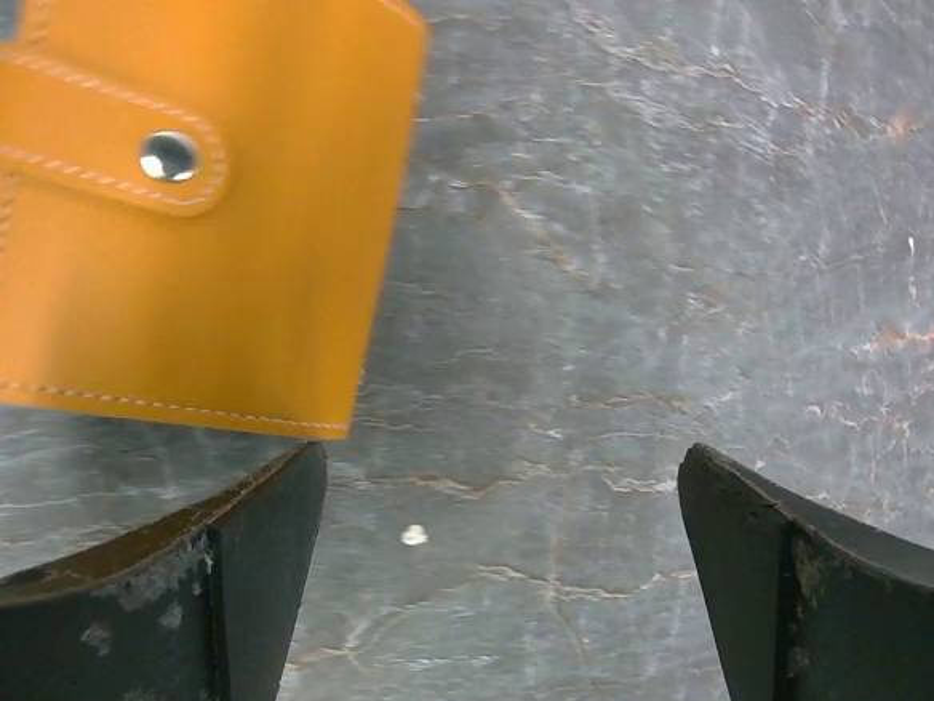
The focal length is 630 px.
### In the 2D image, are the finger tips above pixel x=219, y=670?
Yes.

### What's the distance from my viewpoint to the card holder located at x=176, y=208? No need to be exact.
12 centimeters or so.

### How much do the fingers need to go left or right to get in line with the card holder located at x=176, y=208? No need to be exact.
From here, 6 centimeters to the left.

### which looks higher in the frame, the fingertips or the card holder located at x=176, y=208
The card holder located at x=176, y=208 is higher in the frame.

